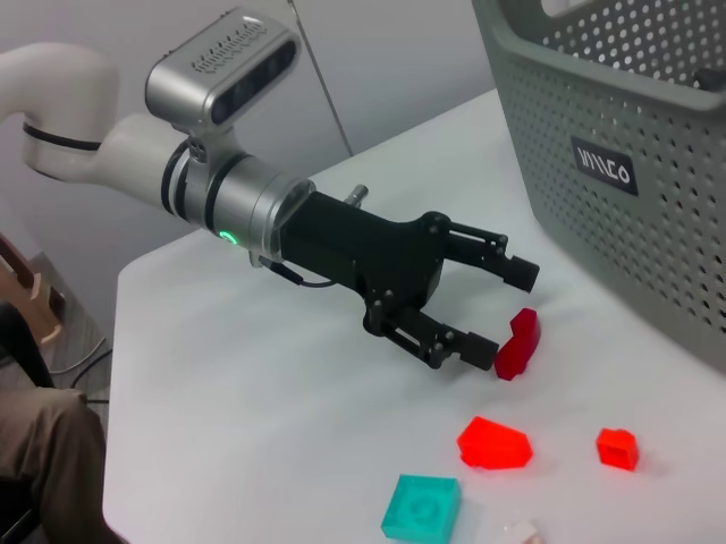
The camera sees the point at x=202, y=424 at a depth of 48.5 cm.
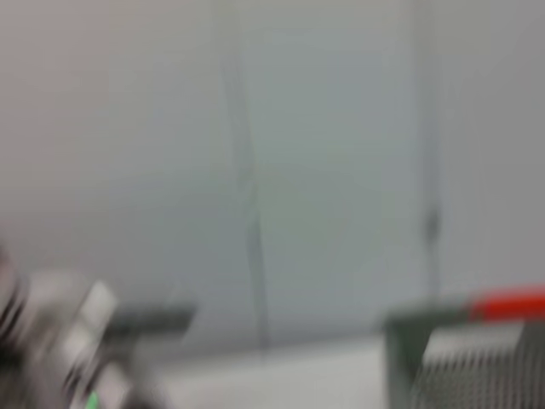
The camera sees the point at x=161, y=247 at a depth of 82.5 cm.
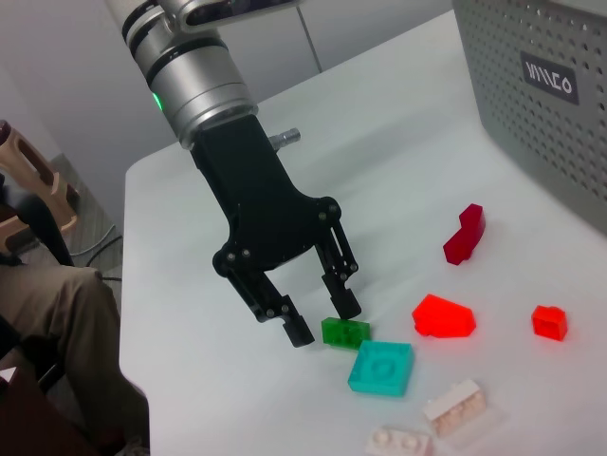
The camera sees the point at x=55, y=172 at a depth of 274.6 cm.
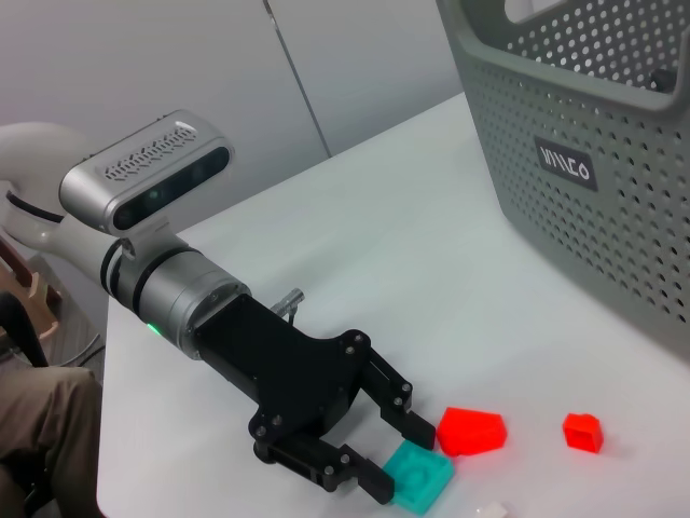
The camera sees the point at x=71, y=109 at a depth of 79.0 cm.
